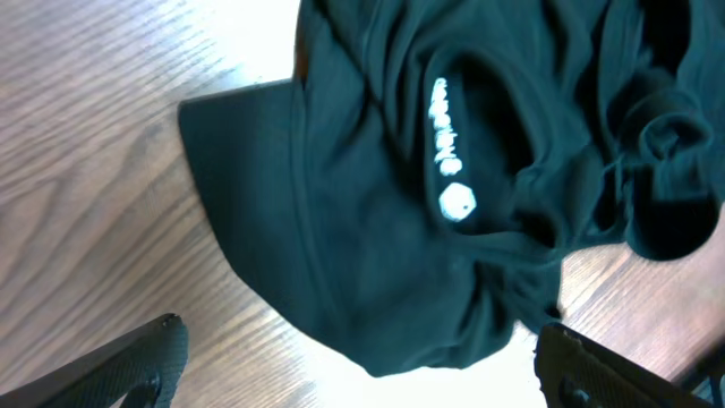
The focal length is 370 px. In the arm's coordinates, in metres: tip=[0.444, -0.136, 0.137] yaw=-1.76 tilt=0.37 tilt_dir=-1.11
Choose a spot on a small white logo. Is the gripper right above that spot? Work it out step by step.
Small white logo: at (457, 200)
Spot straight below the gripper: (302, 223)
Error right in the image: about 0.085 m
Error up in the image: about 0.010 m
Image right, in the arm's axes = (cos(yaw), sin(yaw)) = (cos(-1.76), sin(-1.76)) = (-0.188, -0.982)
Image up, in the arm's axes = (-sin(yaw), cos(yaw)) = (0.982, -0.188)
Move = error right * image right + error up * image up = 0.085 * (-0.188, -0.982) + 0.010 * (0.982, -0.188) = (-0.006, -0.085) m
New position = tip + move = (0.444, -0.136) + (-0.006, -0.085) = (0.438, -0.221) m
Length of the move = sqrt((-0.006)^2 + (-0.085)^2) = 0.085 m
Lined up (within 0.02 m)? 0.085 >= 0.02, so no
